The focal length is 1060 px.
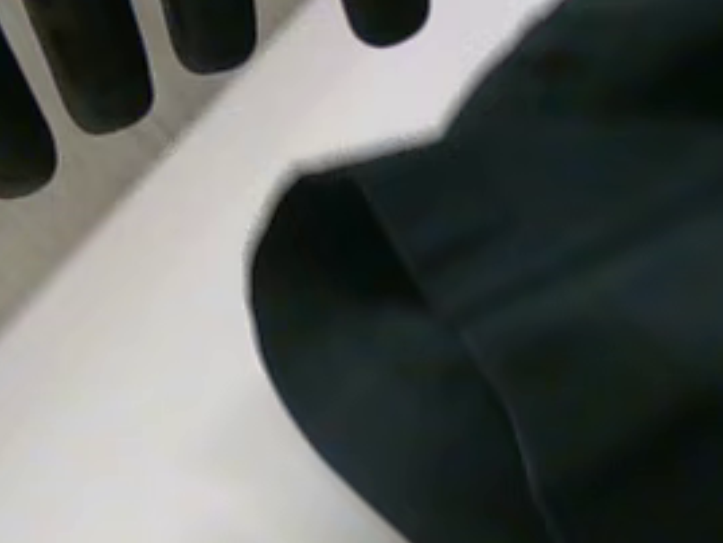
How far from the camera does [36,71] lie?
633 millimetres

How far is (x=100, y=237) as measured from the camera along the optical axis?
628mm

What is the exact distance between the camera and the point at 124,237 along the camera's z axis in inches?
23.41

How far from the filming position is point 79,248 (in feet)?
2.115

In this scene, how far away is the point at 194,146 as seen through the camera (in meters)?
0.641

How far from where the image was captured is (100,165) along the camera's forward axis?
0.654m
